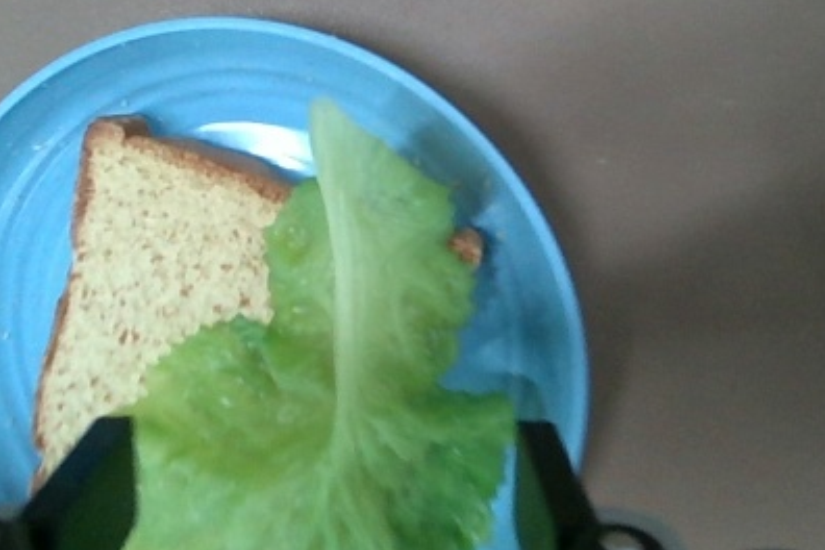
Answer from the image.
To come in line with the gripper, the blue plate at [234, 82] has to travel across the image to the right.
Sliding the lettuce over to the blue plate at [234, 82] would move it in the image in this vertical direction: up.
